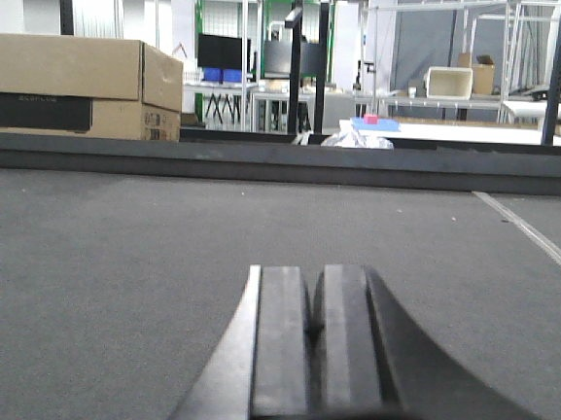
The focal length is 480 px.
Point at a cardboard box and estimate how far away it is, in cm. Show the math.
Position in the image: (81, 87)
Endpoints: (87, 136), (93, 38)
Span in pixels = √((93 − 87)² + (136 − 38)²) = 98 px
Physical span ≈ 20.5 cm
Depth = focal length × physical span / span in pixels = 480 × 20.5 / 98 = 100.4 cm
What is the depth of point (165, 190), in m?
0.93
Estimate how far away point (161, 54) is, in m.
1.12
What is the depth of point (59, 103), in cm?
102.7
